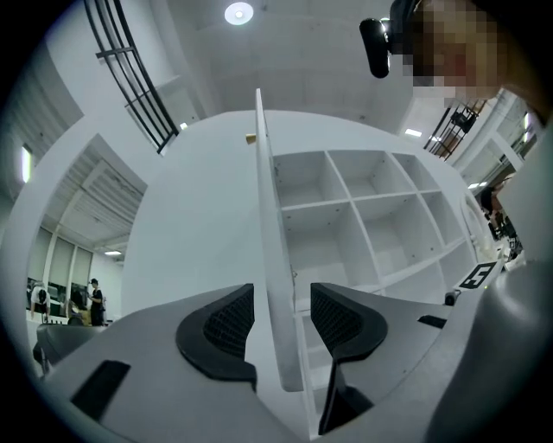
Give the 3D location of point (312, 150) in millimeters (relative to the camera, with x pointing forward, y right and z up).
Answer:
(594, 165, 350)

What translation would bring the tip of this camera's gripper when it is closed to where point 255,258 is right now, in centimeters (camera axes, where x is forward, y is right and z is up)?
(49.9, -12.3, -12.6)

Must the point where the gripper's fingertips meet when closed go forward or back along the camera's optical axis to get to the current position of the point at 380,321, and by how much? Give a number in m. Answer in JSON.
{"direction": "back", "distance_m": 0.069}

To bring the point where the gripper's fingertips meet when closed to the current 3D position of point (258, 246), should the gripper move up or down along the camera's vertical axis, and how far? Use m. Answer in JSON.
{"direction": "down", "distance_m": 0.071}

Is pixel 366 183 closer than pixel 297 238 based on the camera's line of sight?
No

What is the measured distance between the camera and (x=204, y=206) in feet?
2.548

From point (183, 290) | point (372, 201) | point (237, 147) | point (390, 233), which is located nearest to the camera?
point (372, 201)

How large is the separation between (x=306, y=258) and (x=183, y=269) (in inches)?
25.97

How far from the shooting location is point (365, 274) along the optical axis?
0.398 m

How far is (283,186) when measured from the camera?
795 millimetres

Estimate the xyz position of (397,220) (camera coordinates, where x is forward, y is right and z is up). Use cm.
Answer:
(60.9, 68.7, 0.5)

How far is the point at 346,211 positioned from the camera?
0.493 meters

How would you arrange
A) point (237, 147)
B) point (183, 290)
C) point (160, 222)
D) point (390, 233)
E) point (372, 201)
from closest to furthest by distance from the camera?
point (372, 201) < point (183, 290) < point (390, 233) < point (160, 222) < point (237, 147)

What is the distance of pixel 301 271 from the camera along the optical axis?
0.579m

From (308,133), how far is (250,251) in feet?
3.815

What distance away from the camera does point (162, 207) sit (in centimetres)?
82.0

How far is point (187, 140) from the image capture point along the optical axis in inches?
51.03

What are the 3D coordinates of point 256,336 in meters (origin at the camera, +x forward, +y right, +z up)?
(0.447, -0.098, -0.492)

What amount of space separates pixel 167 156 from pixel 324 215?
6.091 ft

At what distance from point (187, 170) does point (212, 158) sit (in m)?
0.246

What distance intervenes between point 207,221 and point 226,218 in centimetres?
12.5

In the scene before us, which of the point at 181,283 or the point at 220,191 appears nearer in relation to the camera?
the point at 181,283

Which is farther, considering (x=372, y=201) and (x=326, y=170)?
(x=326, y=170)

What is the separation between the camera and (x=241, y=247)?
639 mm

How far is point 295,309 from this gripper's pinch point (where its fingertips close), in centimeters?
29.1

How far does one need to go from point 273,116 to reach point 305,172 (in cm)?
121.4

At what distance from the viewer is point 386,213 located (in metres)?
0.614
